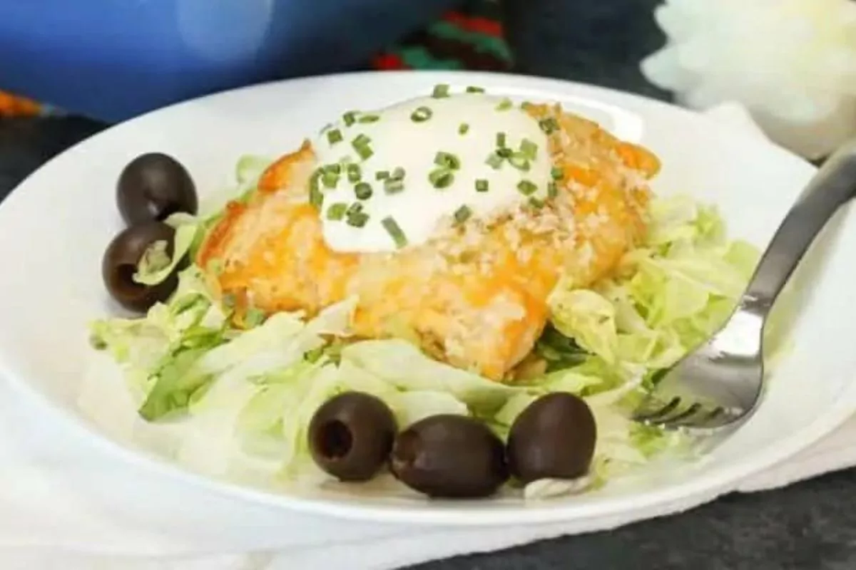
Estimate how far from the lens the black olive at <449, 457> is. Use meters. 0.528 m, roughly.
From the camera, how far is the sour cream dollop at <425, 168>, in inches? The depth is 23.3 in.
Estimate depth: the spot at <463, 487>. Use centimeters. It's about 53.0 cm away.
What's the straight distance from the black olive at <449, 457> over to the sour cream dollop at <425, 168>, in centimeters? Roughly 9.4 cm in a straight line.
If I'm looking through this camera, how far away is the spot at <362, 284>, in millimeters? About 580 mm.
